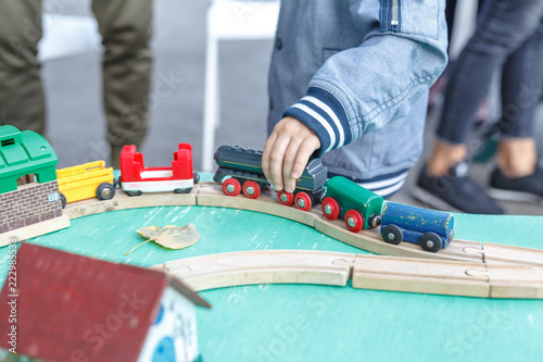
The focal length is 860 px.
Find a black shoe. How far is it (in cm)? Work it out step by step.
Location: (454, 192)
Opposite edges: (417, 182), (503, 211)
Size in pixels = √((503 - 417)² + (211 - 182)²) = 91 px
Real size ≈ 18.8 cm
Distance from the camera = focal length · real size / size in pixels = 860 · 18.8 / 91 = 177.7 cm
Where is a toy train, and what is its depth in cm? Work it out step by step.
Location: (337, 200)
Opposite edges: (215, 161), (452, 237)
Size in pixels = √((452 - 215)² + (237 - 161)²) = 249 px
Real size ≈ 25.9 cm
Distance from the camera = focal length · real size / size in pixels = 860 · 25.9 / 249 = 89.5 cm
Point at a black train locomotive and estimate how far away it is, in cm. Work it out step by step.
Location: (254, 179)
Opposite edges: (215, 161), (324, 190)
Size in pixels = √((324 - 215)² + (190 - 161)²) = 113 px
Real size ≈ 12.5 cm
Distance from the camera = focal length · real size / size in pixels = 860 · 12.5 / 113 = 95.1 cm
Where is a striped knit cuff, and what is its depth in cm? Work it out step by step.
Location: (323, 119)
Opposite edges: (304, 97), (344, 144)
Size in pixels = √((344 - 304)² + (144 - 97)²) = 62 px
Real size ≈ 6.4 cm
Distance from the camera = focal length · real size / size in pixels = 860 · 6.4 / 62 = 88.8 cm
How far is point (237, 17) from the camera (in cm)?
160.2
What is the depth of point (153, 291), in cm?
63.5
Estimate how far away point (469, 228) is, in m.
0.916
